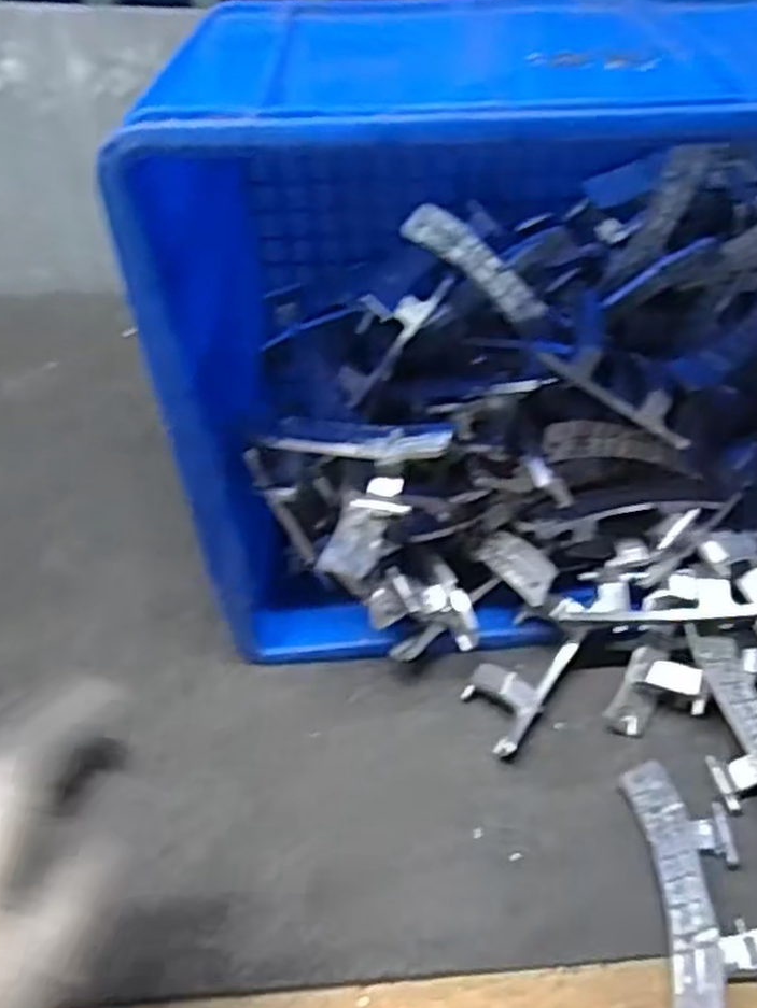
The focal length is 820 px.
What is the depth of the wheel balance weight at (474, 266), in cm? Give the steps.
Endpoints: (412, 212), (543, 318)
Actual size ≈ 13.2 cm
Size in pixels = √((543 - 412)² + (318 - 212)²) = 169 px
Distance from the camera = focal length · actual size / size in pixels = 820 · 13.2 / 169 = 64.0 cm
